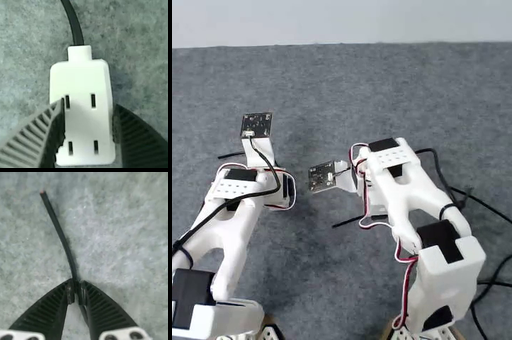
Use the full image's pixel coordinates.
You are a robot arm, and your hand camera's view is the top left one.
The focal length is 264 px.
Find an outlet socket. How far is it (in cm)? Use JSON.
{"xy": [82, 110], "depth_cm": 12.2}
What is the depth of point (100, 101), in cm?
12.1
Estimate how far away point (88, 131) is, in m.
0.12
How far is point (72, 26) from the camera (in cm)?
13.2
